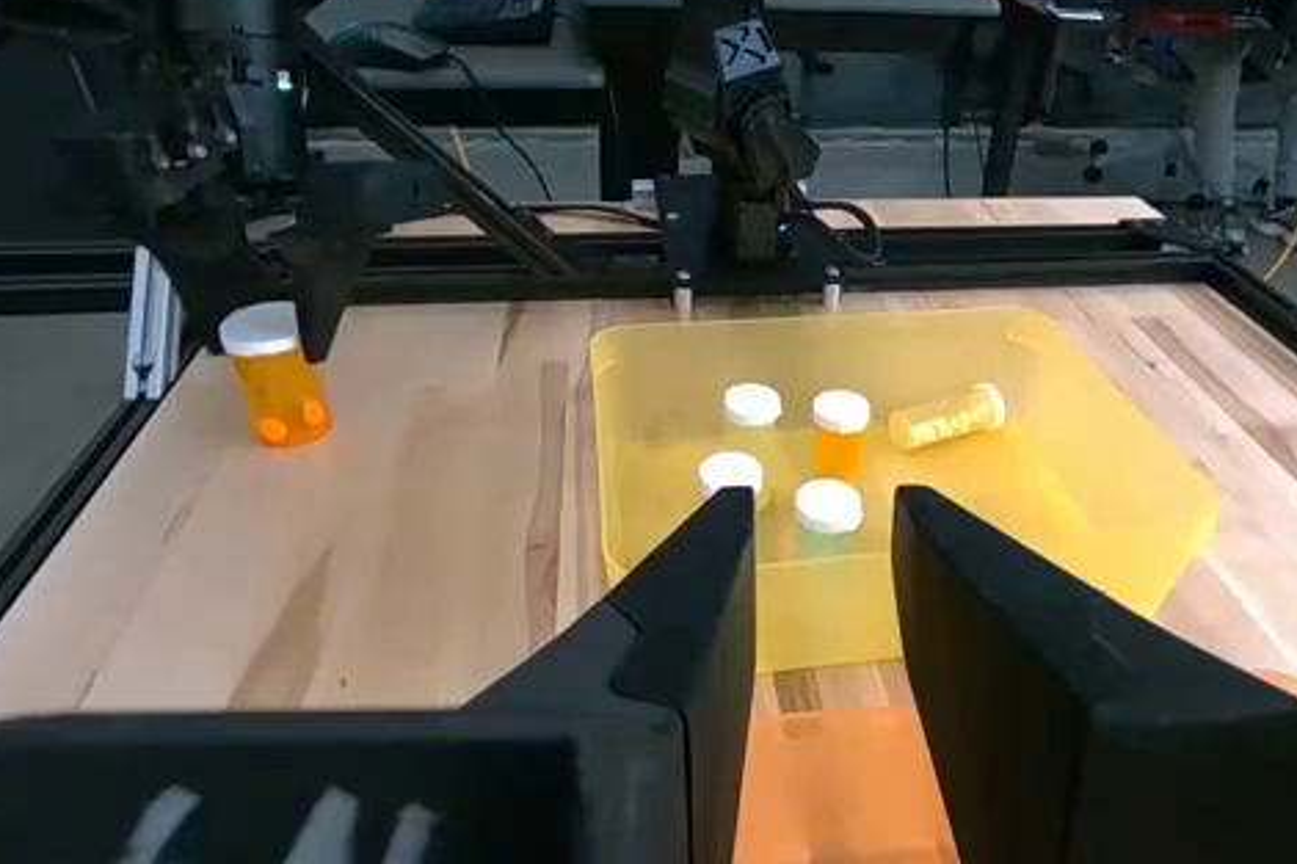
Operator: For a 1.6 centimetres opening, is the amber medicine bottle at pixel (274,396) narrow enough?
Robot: No.
